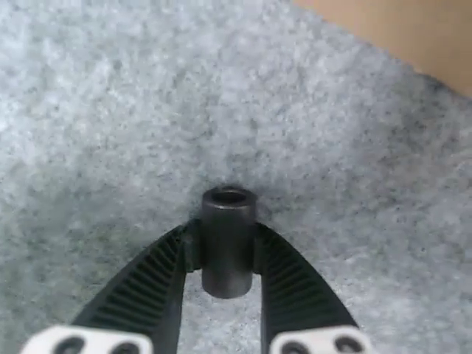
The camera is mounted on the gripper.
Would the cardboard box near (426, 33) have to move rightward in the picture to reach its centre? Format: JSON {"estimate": "no"}
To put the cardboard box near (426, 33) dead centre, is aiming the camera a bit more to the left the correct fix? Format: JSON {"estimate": "no"}
